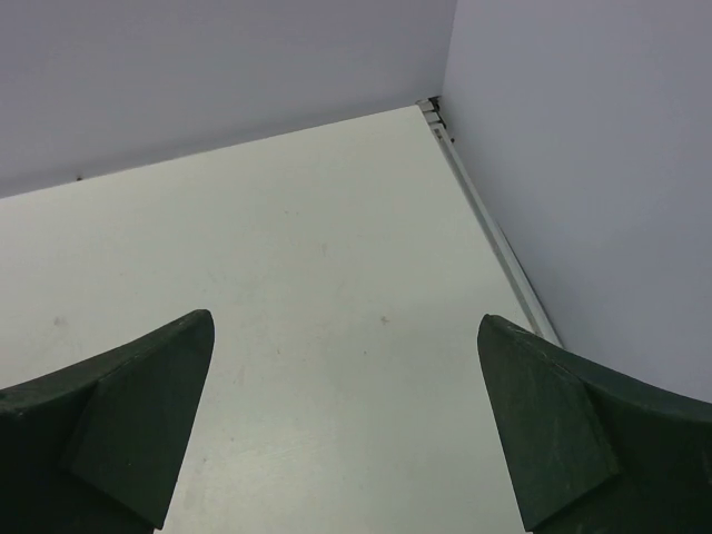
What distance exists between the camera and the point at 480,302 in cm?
58.9

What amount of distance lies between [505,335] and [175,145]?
2.374 feet

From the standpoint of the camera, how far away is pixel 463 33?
2.089 feet

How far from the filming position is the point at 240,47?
608mm

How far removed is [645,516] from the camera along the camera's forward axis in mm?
69

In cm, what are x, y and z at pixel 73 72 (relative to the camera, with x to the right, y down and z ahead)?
(-37.3, -25.7, 57.7)

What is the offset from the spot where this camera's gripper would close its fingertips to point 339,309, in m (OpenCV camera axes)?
(-0.016, 0.041, 0.441)

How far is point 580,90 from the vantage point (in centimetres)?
44.0

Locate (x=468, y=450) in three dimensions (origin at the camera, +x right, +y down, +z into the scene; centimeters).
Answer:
(13.3, 21.2, 50.1)

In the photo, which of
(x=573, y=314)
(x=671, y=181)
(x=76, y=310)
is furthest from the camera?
(x=76, y=310)

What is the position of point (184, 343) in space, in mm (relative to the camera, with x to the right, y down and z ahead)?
(-48, 22, 123)

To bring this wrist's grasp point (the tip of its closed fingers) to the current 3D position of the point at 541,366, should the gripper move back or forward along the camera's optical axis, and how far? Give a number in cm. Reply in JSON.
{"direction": "back", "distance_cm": 4.9}

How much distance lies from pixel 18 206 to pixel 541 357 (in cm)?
83.9

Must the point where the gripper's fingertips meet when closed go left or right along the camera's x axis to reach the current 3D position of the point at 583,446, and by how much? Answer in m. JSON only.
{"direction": "right", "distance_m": 0.047}

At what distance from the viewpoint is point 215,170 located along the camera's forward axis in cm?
71.7

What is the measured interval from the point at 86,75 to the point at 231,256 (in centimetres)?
30.9

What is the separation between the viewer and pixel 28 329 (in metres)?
0.590

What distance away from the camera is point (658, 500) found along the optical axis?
6.5 centimetres

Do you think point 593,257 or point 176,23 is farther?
point 176,23

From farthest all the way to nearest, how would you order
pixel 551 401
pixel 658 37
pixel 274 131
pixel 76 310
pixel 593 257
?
1. pixel 274 131
2. pixel 76 310
3. pixel 593 257
4. pixel 658 37
5. pixel 551 401

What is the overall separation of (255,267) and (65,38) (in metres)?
0.370

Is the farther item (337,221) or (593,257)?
(337,221)

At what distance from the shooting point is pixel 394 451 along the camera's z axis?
503mm

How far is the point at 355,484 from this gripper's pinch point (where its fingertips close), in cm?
40.8

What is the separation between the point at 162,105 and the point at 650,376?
72.2 centimetres

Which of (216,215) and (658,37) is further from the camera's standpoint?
(216,215)

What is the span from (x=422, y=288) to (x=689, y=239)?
307 millimetres
